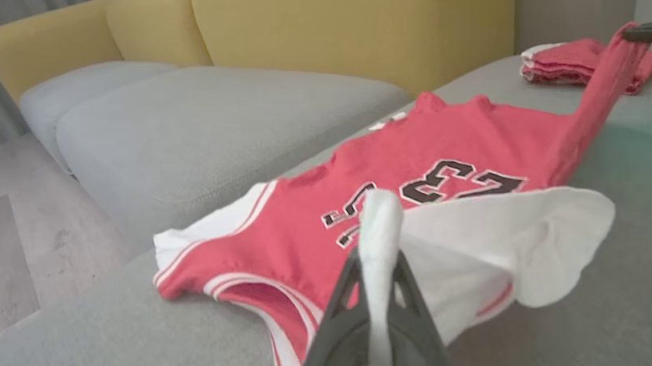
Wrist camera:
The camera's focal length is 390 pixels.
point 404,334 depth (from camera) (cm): 7.2
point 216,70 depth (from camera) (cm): 130.1
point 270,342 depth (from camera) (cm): 25.1
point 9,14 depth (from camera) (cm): 291.1
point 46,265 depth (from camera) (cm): 123.8
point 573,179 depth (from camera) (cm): 31.9
